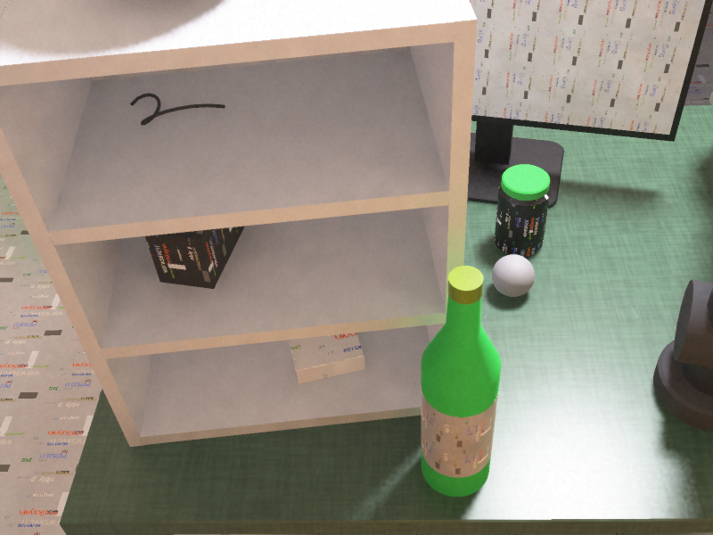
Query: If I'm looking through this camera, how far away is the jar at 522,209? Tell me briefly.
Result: Roughly 104 cm.
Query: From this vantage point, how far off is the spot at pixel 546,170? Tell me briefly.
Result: It's about 123 cm away.
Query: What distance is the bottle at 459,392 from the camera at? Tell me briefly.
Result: About 72 cm.
